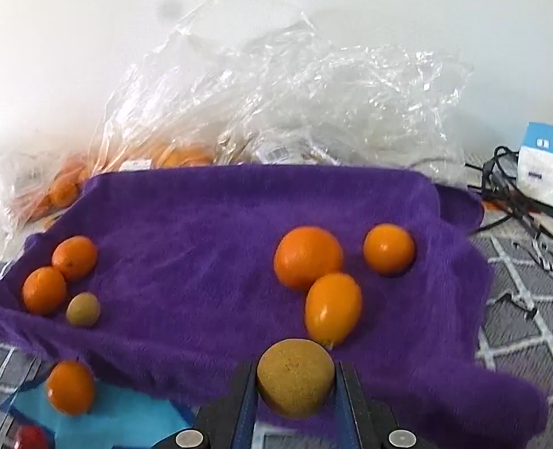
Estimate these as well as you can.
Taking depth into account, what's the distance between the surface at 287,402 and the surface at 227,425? Approximately 2.6 cm
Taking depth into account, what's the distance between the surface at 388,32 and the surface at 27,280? Approximately 45.7 cm
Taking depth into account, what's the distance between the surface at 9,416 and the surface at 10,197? Approximately 28.7 cm
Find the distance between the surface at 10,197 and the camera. Approximately 34.7 cm
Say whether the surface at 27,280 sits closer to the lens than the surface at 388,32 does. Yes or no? Yes
